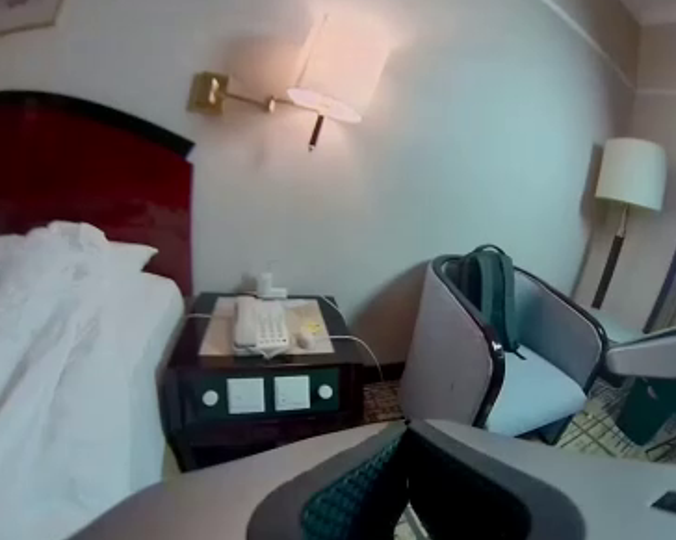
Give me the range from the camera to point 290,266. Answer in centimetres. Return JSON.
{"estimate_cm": 110.7}
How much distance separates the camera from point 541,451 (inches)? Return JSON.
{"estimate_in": 2.4}
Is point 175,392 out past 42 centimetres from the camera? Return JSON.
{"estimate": true}
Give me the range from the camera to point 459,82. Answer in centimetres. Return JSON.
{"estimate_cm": 97.9}
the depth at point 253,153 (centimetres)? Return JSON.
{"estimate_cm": 94.0}
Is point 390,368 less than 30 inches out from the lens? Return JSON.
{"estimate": false}
